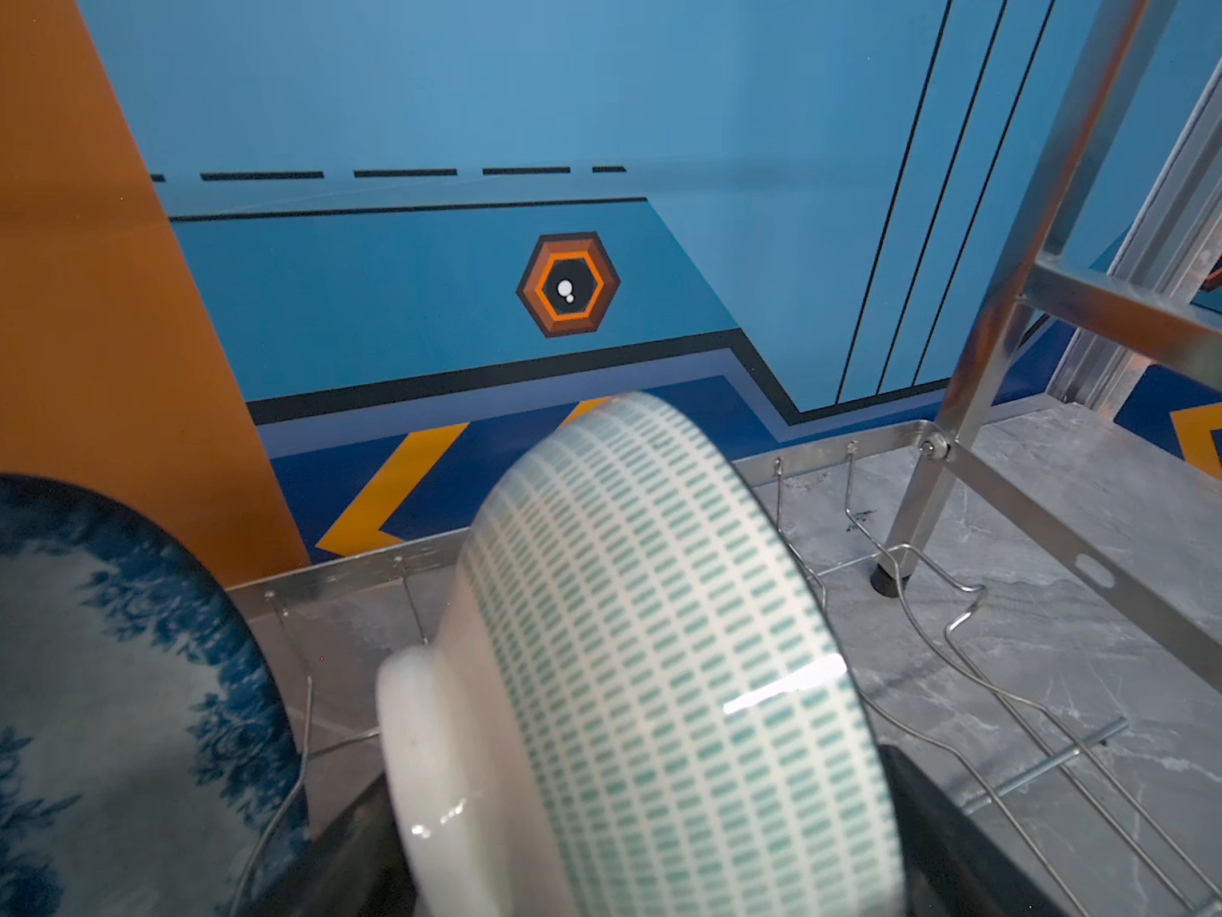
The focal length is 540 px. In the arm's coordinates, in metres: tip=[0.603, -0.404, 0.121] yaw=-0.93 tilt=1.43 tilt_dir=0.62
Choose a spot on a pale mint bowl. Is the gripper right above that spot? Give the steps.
Pale mint bowl: pixel (650, 666)
Spot straight below the gripper: (655, 776)
Gap right in the picture: about -0.004 m
Gap up in the picture: about -0.009 m (measured parallel to the ground, though from here the point appears above the landing spot)
Picture right, in the arm's axes = (cos(yaw), sin(yaw)) = (cos(-0.93), sin(-0.93)) = (0.598, -0.802)
Picture up, in the arm's axes = (-sin(yaw), cos(yaw)) = (0.802, 0.598)
Move = gap right * picture right + gap up * picture up = -0.004 * (0.598, -0.802) + (-0.009) * (0.802, 0.598) = (-0.010, -0.002) m
Goal = tip + move = (0.603, -0.404) + (-0.010, -0.002) = (0.593, -0.406) m
Length of the move = sqrt((-0.010)^2 + (-0.002)^2) = 0.010 m
Lined up (within 0.02 m)? 0.010 < 0.02, so yes
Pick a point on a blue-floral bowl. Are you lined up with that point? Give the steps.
Blue-floral bowl: pixel (28, 706)
Spot straight below the gripper: (655, 776)
Gap right in the picture: about -0.126 m
Gap up in the picture: about 0.015 m
Picture right, in the arm's axes = (cos(yaw), sin(yaw)) = (cos(-0.93), sin(-0.93)) = (0.598, -0.802)
Picture up, in the arm's axes = (-sin(yaw), cos(yaw)) = (0.802, 0.598)
Move = gap right * picture right + gap up * picture up = -0.126 * (0.598, -0.802) + 0.015 * (0.802, 0.598) = (-0.063, 0.110) m
Goal = tip + move = (0.603, -0.404) + (-0.063, 0.110) = (0.540, -0.294) m
Length of the move = sqrt((-0.063)^2 + 0.110^2) = 0.127 m
Lined up (within 0.02 m)? 0.127 >= 0.02, so no
